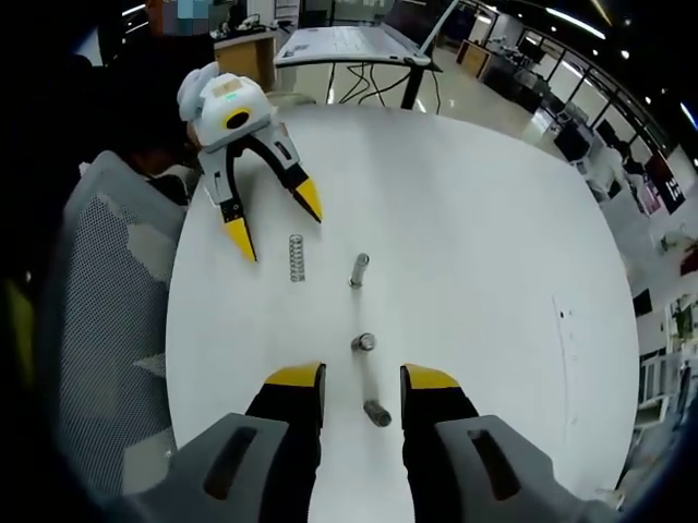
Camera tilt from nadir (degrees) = 25°
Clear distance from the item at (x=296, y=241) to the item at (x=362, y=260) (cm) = 5.0 cm
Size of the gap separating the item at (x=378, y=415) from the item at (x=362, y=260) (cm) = 11.8 cm
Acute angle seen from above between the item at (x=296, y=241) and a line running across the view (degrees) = 84°
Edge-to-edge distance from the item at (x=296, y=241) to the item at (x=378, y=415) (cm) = 14.4 cm
